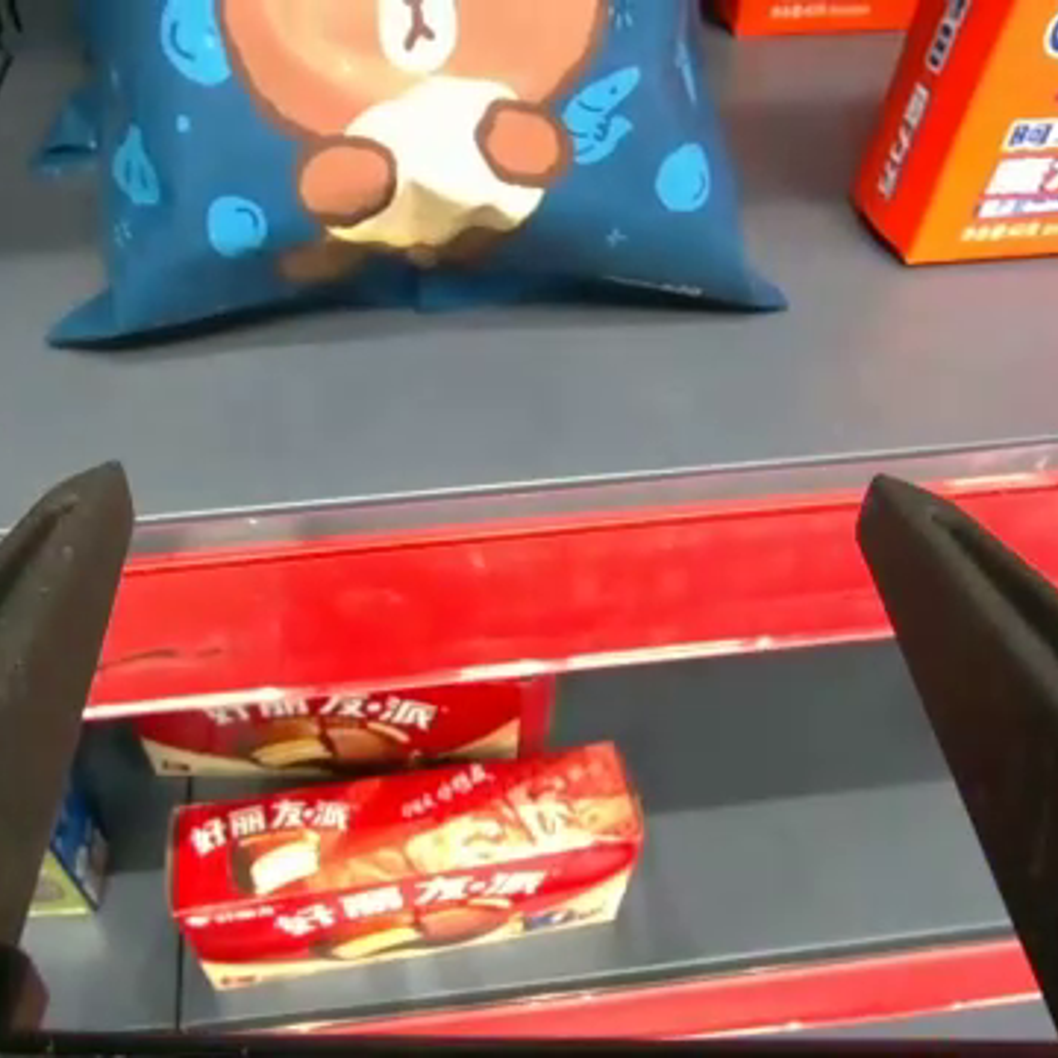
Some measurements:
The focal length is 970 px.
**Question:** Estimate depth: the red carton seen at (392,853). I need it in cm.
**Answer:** 47.2 centimetres.

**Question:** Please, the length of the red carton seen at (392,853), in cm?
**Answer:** 23.2 centimetres.

